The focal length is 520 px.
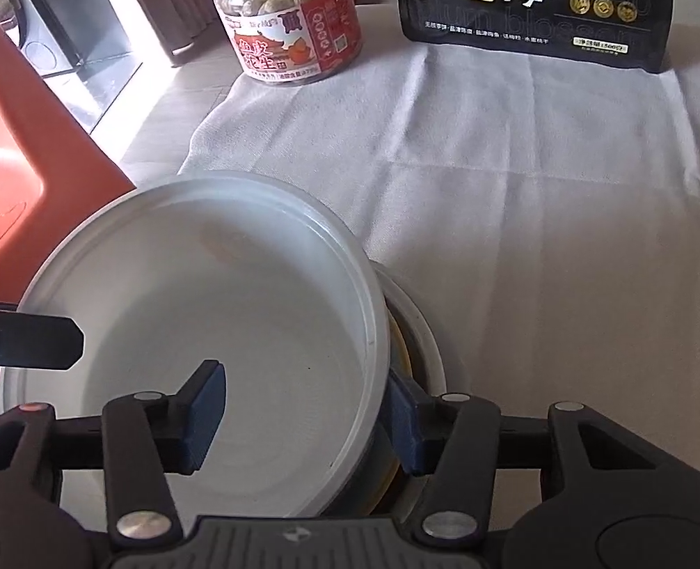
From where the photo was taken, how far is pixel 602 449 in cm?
8.0

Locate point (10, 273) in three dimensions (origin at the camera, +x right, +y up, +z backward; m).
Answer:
(-0.442, 0.009, -0.575)

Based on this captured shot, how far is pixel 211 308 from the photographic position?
0.617 ft

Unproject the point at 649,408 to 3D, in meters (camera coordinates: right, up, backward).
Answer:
(0.162, -0.068, -0.240)

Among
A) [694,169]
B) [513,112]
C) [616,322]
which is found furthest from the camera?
[513,112]

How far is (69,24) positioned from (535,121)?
1580 millimetres

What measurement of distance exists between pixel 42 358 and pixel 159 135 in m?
1.103

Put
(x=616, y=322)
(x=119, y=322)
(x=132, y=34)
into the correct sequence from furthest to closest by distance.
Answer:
(x=132, y=34)
(x=616, y=322)
(x=119, y=322)

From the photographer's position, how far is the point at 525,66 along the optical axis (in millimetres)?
397

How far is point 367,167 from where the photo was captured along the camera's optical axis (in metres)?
0.370

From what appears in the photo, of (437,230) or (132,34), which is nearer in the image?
(437,230)

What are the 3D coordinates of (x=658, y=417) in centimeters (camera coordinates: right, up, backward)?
(16.6, -7.3, -23.6)

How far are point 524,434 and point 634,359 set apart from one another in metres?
0.213

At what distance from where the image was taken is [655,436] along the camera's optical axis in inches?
9.15

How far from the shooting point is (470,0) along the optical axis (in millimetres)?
380

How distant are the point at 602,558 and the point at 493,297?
25.2 centimetres

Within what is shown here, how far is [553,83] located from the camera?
380mm

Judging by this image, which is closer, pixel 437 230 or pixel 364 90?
pixel 437 230

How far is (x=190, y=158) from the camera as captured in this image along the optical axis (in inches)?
16.22

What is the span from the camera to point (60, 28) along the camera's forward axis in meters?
1.349

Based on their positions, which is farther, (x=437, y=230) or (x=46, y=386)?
(x=437, y=230)

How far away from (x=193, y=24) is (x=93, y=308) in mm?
1425

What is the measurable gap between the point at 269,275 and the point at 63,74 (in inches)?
70.09
